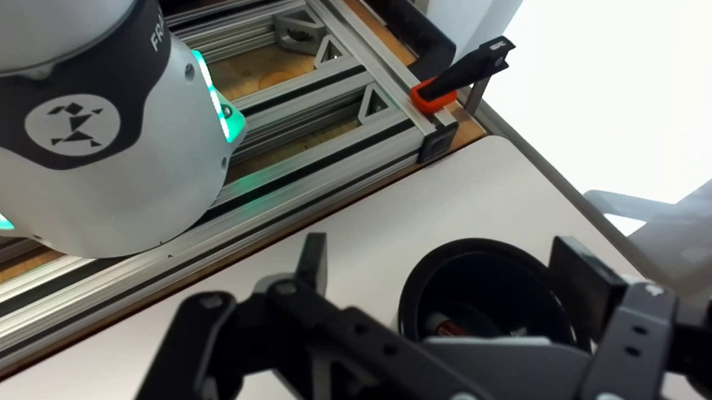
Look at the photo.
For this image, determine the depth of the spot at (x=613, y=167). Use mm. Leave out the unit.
1023
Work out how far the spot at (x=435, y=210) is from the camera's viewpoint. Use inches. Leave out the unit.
14.2
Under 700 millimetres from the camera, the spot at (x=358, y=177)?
Yes.
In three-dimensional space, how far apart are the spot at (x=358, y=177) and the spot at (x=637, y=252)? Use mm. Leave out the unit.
1099
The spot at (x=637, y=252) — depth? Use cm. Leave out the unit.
111.9
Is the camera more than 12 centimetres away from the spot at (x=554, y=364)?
No.
